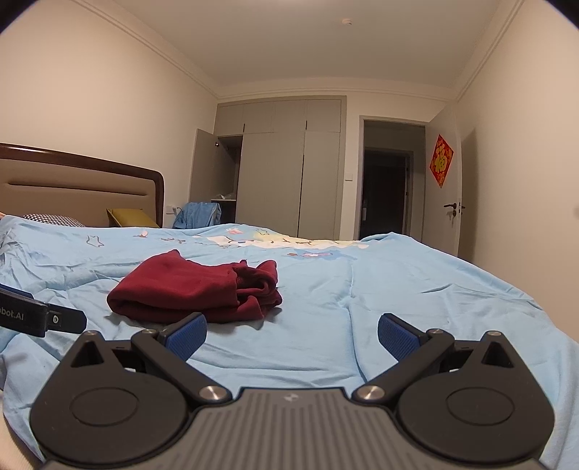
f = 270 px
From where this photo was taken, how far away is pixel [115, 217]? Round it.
I'd estimate 65 in.

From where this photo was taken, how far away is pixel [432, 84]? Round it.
I'd estimate 99 in.

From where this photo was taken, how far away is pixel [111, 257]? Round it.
I'd estimate 23 in.

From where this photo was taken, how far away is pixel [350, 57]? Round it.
I'd estimate 93 in.

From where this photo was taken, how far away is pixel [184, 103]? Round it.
I'd estimate 103 in.

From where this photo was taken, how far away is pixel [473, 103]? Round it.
I'd estimate 80 in.

